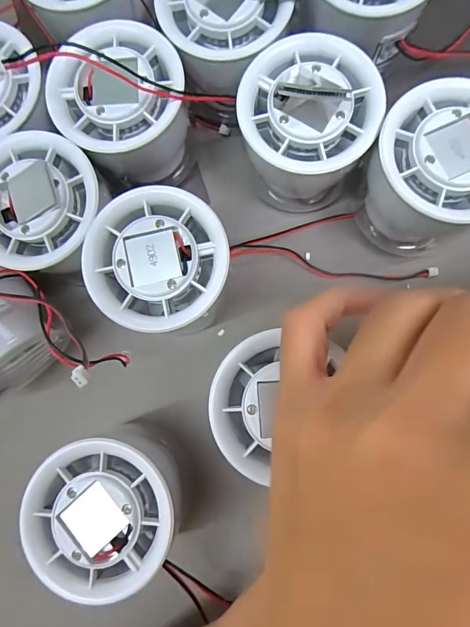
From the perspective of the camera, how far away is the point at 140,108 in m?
0.16

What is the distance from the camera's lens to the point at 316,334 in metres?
0.12

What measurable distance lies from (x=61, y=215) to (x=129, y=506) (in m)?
0.12

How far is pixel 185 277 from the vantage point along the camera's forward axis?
0.15 metres

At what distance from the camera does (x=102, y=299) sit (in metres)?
0.16

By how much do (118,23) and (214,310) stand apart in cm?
13.1

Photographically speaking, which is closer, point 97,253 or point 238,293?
point 97,253

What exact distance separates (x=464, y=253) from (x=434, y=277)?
20 millimetres

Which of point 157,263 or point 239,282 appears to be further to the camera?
point 239,282

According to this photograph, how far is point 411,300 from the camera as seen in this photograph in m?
0.11

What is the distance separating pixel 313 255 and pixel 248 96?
8.1 cm

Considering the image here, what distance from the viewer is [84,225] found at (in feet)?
0.53

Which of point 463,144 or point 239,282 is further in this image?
point 239,282

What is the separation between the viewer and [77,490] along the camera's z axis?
14.8cm

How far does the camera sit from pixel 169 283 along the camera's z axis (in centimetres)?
15.2

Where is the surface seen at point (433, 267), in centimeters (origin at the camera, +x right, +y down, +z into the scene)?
(9.8, -2.3, 19.6)

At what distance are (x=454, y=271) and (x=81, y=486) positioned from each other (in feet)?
0.63

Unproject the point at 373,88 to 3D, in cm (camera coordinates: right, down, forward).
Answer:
(5.5, -8.9, 15.8)

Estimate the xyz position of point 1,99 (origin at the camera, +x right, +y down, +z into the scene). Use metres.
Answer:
(-0.099, -0.090, 0.168)

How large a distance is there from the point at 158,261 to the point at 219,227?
0.03m

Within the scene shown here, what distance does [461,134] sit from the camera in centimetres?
15.1
